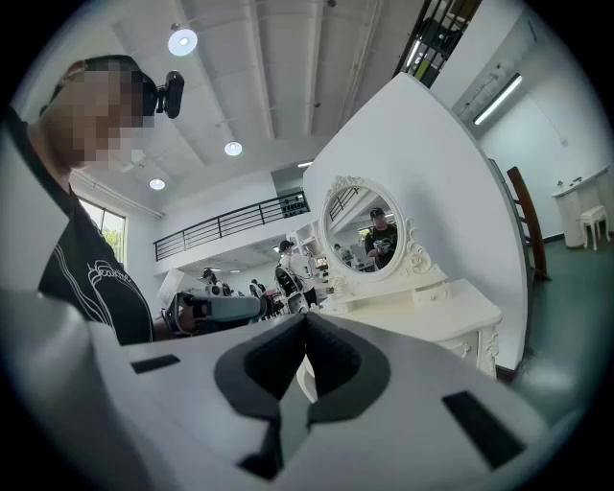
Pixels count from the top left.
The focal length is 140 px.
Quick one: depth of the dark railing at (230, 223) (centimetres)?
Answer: About 438.1cm.
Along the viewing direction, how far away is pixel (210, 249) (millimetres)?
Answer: Roughly 4161mm from the viewpoint.
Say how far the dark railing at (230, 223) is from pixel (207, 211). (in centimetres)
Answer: My estimate is 105.7cm.
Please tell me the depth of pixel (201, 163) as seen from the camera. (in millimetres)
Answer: 4285mm from the camera.
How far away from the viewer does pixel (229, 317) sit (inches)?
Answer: Around 6.5in.
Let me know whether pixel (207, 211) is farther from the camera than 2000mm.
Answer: Yes
